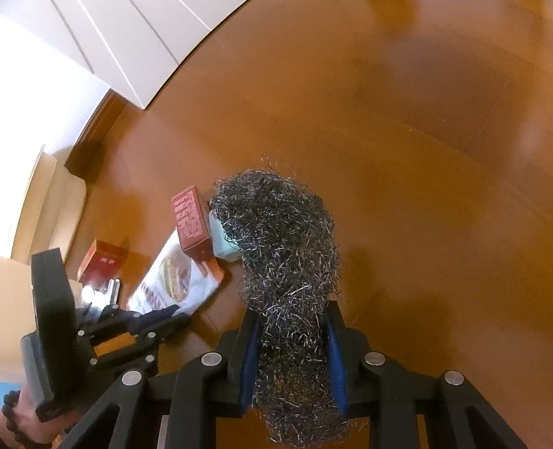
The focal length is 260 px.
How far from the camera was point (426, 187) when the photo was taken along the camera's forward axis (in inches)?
6.39

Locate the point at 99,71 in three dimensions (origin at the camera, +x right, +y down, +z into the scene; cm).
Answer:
(-36.0, -31.4, 37.2)

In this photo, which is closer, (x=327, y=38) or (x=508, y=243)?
(x=508, y=243)

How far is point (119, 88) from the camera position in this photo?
0.426 metres

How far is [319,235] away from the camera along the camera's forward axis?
0.118 meters

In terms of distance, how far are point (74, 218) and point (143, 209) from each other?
14.00 inches

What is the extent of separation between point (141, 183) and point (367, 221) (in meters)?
0.345

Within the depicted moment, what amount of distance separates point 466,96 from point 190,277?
0.981ft

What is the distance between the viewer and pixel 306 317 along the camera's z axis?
105 millimetres

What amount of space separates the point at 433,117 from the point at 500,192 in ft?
0.269

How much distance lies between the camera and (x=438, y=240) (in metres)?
0.148

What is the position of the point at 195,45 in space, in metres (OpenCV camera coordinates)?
(-0.193, -0.419, 0.487)

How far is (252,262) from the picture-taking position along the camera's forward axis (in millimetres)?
113

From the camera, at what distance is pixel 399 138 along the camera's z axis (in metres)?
0.184

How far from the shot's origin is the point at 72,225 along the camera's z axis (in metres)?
0.508

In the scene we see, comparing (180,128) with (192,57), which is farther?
(192,57)

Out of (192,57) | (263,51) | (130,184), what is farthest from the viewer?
(192,57)

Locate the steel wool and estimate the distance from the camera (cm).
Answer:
(290, 275), 11.0 cm
